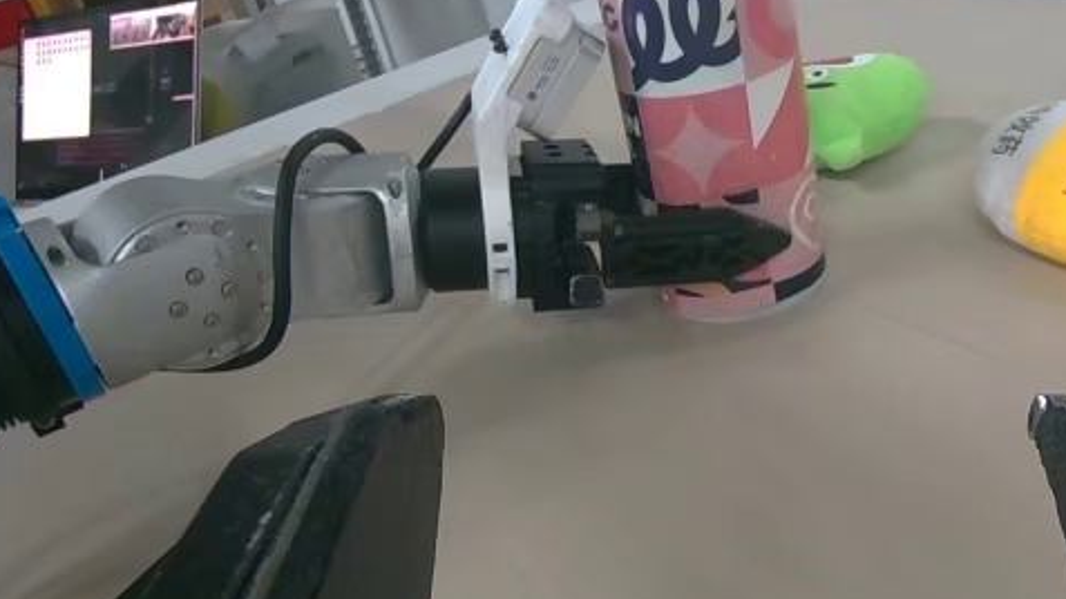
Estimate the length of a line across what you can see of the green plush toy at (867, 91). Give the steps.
Physical size ≈ 5.2 cm
Endpoints: (864, 54), (874, 156)
Size in pixels = √((874 - 864)² + (156 - 54)²) = 102 px
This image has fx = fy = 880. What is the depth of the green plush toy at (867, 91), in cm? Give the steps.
Distance = focal length × physical size / size in pixels = 880 × 5.2 / 102 = 44.9 cm
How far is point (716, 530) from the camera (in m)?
0.255
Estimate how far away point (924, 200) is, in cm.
39.7
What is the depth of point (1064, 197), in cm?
32.1
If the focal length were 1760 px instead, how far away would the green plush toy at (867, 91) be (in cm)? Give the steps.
Distance = focal length × physical size / size in pixels = 1760 × 5.2 / 102 = 89.7 cm
